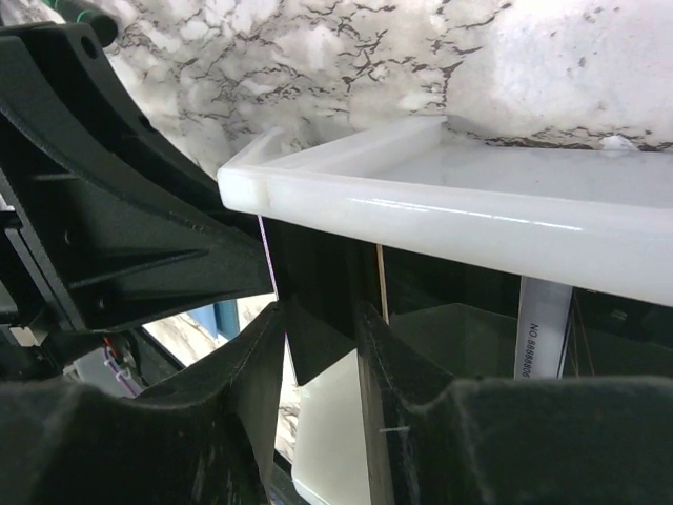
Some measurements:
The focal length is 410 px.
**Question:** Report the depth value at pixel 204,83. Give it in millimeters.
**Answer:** The camera is 215 millimeters from pixel 204,83.

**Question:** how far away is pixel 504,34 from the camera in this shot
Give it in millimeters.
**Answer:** I'd say 118 millimeters.

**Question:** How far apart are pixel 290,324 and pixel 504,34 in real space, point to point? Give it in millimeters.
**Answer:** That's roughly 113 millimeters.

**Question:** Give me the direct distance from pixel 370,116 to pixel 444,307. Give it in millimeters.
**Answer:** ~78 millimeters

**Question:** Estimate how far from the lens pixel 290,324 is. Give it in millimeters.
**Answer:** Roughly 147 millimeters.

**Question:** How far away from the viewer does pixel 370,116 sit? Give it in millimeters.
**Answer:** The camera is 158 millimeters from pixel 370,116.

